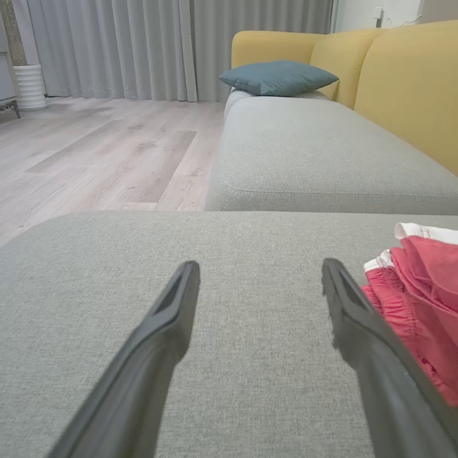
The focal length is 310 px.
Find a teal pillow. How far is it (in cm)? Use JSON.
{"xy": [282, 78], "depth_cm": 152.6}
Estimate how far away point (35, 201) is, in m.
1.228
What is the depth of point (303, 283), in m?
0.285
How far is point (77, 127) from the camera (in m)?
2.240
